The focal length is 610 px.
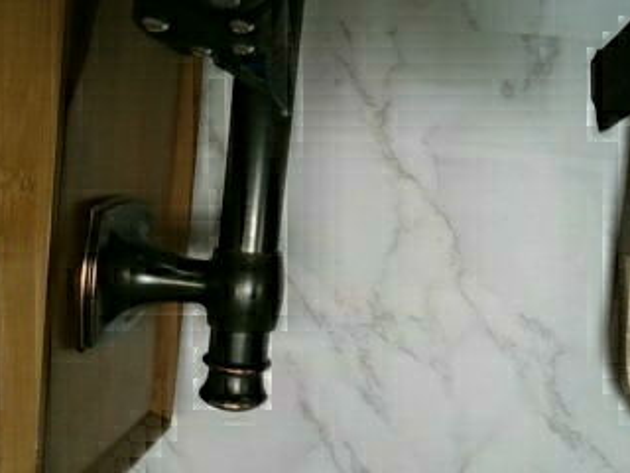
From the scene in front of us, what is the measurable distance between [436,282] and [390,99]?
0.288 ft

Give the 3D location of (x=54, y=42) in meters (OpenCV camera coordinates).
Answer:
(-0.070, -0.052, 0.164)

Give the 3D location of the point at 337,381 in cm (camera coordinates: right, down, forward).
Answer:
(1.1, 7.0, 29.3)

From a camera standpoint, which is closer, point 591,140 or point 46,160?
point 46,160

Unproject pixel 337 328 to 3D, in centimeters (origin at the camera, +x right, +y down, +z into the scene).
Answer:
(1.1, 4.4, 29.1)

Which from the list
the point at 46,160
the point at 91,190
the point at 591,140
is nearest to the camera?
the point at 46,160

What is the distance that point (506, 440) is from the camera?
28.5 centimetres

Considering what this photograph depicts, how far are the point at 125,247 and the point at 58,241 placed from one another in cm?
3.0

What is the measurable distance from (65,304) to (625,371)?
0.750 ft

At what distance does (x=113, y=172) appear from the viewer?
21.4 centimetres

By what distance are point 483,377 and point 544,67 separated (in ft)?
0.47

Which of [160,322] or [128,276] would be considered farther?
[160,322]

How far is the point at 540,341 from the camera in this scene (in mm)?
280

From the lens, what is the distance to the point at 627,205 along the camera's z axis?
0.27m

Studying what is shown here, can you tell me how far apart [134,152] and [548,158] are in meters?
0.18

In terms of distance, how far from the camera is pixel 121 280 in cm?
20.7

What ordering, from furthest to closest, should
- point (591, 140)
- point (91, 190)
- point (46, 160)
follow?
1. point (591, 140)
2. point (91, 190)
3. point (46, 160)

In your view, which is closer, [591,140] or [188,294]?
[188,294]

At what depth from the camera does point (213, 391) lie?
8.37 inches

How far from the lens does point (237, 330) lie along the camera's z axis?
210 millimetres

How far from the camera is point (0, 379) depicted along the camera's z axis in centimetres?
17.5

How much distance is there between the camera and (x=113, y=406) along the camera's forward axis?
240 millimetres
